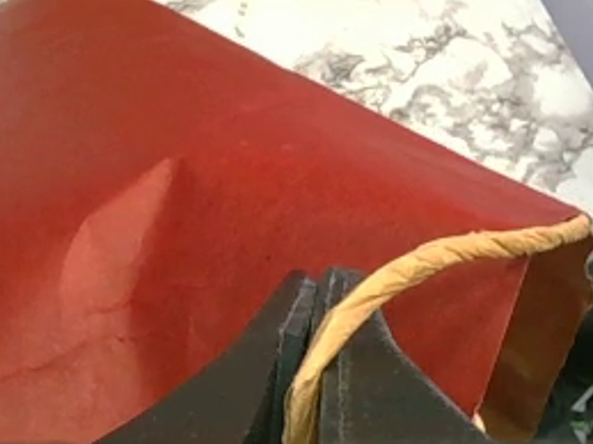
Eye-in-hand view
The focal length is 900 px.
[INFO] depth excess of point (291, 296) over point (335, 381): 0.034 m
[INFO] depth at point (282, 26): 0.609 m
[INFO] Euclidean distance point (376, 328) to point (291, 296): 0.019 m
